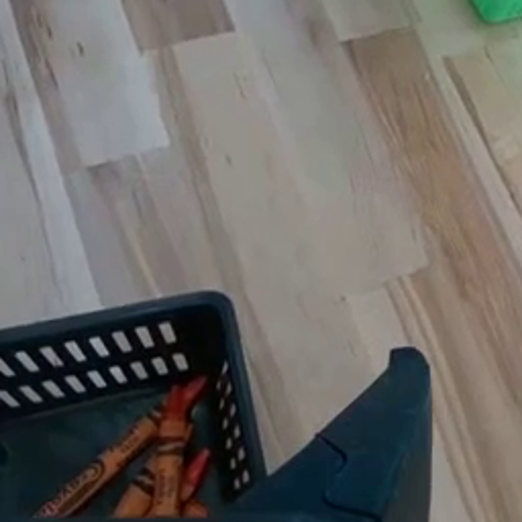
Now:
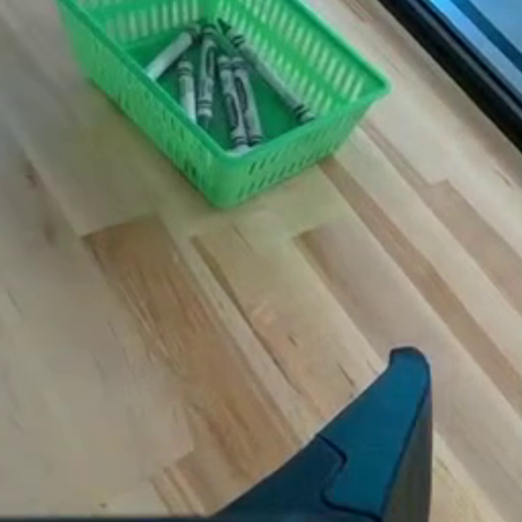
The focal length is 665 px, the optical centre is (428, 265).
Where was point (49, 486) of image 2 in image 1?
[299, 269]
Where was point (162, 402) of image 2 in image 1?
[401, 214]
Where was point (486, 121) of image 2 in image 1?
out of view
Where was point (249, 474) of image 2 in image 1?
[476, 303]
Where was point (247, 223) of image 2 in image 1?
[501, 51]
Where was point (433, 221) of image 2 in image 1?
out of view
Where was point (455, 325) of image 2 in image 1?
out of view
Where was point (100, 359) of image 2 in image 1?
[350, 164]
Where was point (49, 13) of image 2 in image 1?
out of view
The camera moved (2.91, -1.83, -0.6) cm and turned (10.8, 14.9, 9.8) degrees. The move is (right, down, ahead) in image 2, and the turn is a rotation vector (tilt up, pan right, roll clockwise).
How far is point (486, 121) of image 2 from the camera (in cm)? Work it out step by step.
Same point in image 1: out of view, so can't triangulate
Depth by eye ≈ 46.5 cm
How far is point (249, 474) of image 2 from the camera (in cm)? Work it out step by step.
Same point in image 1: (476, 303)
Lens distortion: small
Without the rotation = (476, 303) rotated by (-10.8, -14.9, -9.8) degrees = (318, 439)
Disparity in x = 318 - 249 = 69 px
Pixels from centre = 318 - 428 = -110 px
Depth = (focal length · move right - pixels from centre · move ahead) / disparity = (665 · 2.91 - (-110) · (-0.6)) / 69 = (1935.15 - 66) / 69 = 1869.15 / 69 = 27.1 cm
